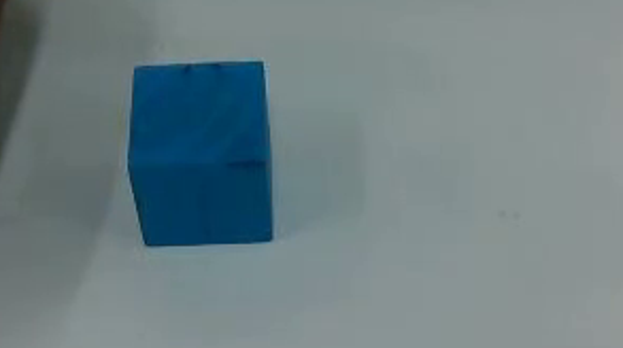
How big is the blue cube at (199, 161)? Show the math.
True size: about 6.6 cm
Opposite edges: (196, 64), (202, 242)
Apparent size = sqrt((202 - 196)^2 + (242 - 64)^2) = 178 px
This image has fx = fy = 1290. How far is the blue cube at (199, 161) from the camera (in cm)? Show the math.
Depth = focal length * true size / apparent size = 1290 * 6.6 / 178 = 47.8 cm
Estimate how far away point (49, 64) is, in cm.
55.2
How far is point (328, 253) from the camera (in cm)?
48.0
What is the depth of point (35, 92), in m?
0.542
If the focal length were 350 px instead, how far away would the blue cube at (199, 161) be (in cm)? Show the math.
Depth = focal length * true size / apparent size = 350 * 6.6 / 178 = 13.0 cm
